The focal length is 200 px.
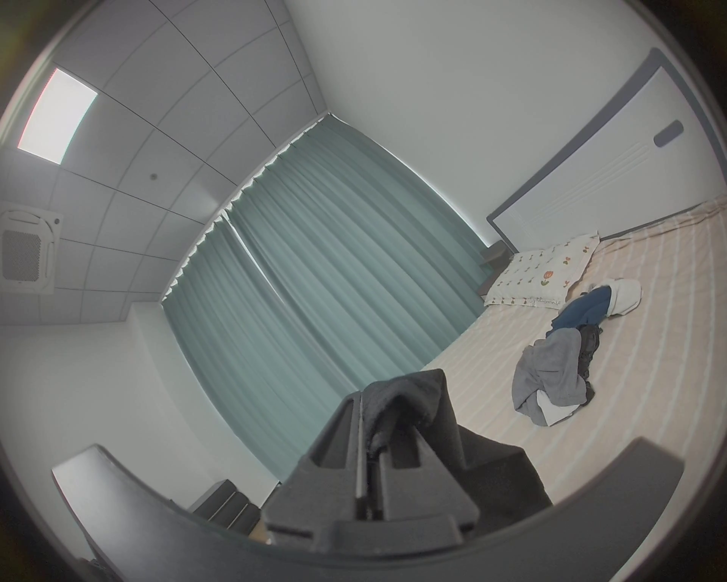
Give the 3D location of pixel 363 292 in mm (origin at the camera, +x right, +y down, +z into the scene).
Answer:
(4, 11, 1641)

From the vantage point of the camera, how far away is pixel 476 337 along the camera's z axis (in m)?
1.01

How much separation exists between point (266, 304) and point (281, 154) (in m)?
1.65

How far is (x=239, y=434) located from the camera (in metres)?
1.76

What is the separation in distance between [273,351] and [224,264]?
1.09 m

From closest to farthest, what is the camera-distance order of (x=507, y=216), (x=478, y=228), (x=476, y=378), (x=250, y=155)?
(x=476, y=378), (x=507, y=216), (x=478, y=228), (x=250, y=155)

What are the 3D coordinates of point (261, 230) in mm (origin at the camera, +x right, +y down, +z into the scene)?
(-1033, -619, 1802)

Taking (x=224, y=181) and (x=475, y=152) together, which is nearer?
(x=475, y=152)

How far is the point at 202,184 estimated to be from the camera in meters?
1.46

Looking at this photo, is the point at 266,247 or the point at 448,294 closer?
the point at 448,294

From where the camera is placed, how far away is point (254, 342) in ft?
5.80

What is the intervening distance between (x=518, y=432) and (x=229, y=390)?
8.220 feet

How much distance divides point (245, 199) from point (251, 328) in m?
1.40

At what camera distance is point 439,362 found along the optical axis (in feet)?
3.69

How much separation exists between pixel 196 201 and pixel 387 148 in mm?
2017

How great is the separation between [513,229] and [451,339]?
96.9 centimetres

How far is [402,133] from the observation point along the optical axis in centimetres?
126.8

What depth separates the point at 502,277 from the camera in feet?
3.64

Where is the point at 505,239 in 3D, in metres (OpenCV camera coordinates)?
(1.025, -0.370, 1.188)

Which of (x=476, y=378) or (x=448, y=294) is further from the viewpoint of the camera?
(x=448, y=294)

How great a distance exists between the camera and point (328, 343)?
166.2 centimetres

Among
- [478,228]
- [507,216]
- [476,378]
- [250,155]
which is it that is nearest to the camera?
[476,378]

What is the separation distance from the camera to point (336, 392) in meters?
1.64
